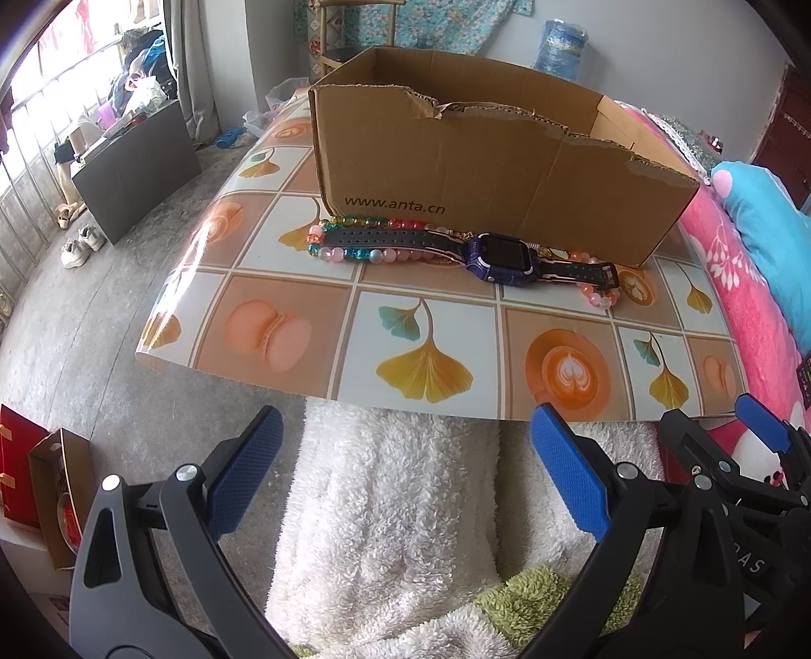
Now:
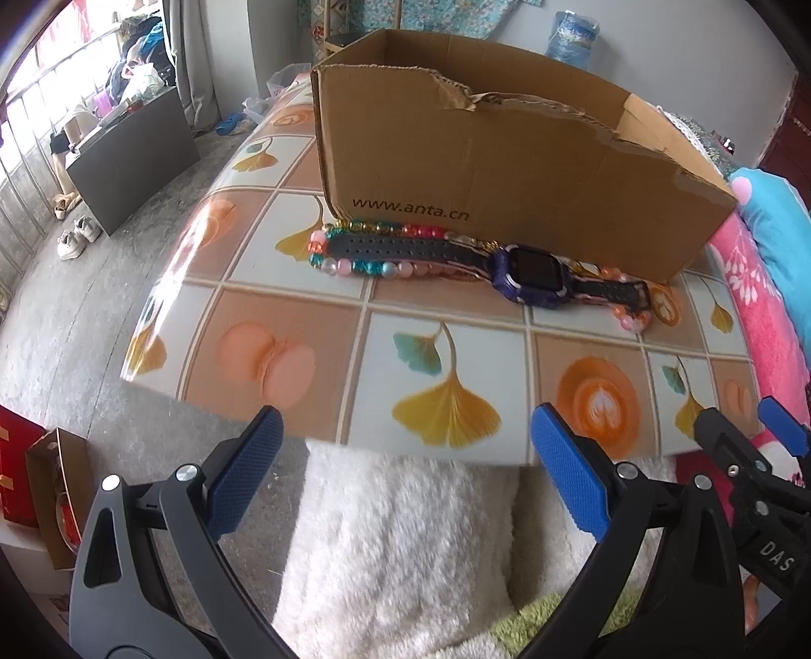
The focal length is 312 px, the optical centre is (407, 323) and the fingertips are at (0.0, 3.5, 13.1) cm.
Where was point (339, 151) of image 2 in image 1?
[333, 158]
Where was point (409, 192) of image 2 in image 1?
[392, 191]
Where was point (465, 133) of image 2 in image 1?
[435, 138]
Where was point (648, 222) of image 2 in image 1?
[609, 208]
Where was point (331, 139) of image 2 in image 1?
[326, 148]
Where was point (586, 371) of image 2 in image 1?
[555, 340]
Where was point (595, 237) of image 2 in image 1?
[562, 225]
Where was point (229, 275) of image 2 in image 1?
[238, 263]
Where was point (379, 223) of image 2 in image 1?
[368, 218]
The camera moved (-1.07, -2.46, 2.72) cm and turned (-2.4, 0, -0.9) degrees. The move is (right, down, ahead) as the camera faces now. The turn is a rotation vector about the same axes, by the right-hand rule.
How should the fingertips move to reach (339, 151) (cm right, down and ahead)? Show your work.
Match in image 1: (333, 158)
Lens distortion: too large to triangulate
Estimated depth: about 15.8 cm
Right of the camera: about -3.9 cm
Down from the camera: about -9.9 cm
Offset = (right, down, depth) - fingertips = (-3.9, -9.9, 15.8) - (0.0, 3.5, 13.1) = (-3.9, -13.4, 2.7) cm
Would the fingertips close on that exact spot? no
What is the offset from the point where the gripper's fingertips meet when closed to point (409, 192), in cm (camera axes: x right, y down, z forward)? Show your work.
Match in image 1: (392, 191)
Lens distortion: too large to triangulate
Estimated depth: about 18.2 cm
Right of the camera: about 0.1 cm
Down from the camera: about -8.1 cm
Offset = (right, down, depth) - fingertips = (0.1, -8.1, 18.2) - (0.0, 3.5, 13.1) = (0.1, -11.6, 5.1) cm
Would the fingertips close on that exact spot? no
